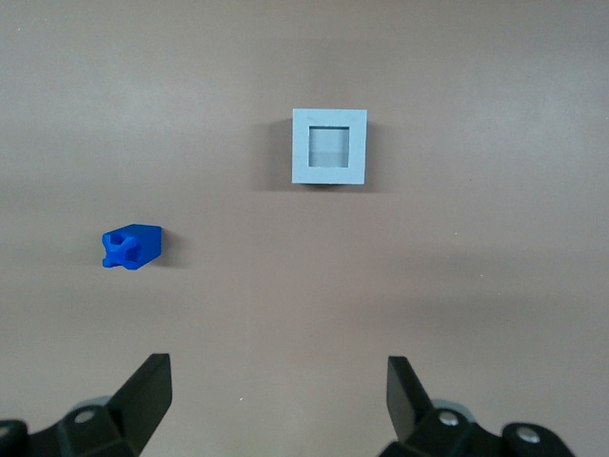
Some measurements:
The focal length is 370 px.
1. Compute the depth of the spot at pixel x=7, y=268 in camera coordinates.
22 in
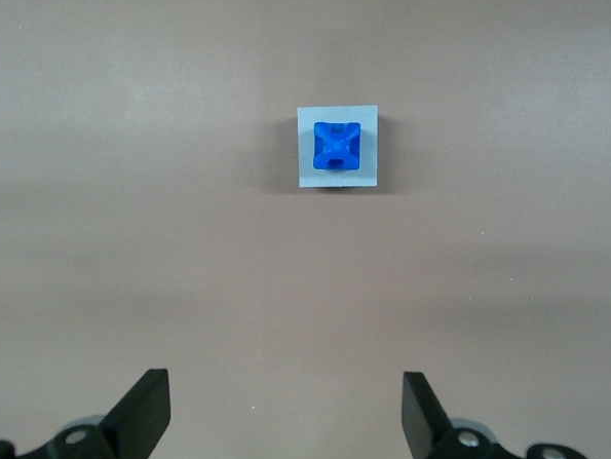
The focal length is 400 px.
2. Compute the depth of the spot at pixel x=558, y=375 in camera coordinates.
22 in
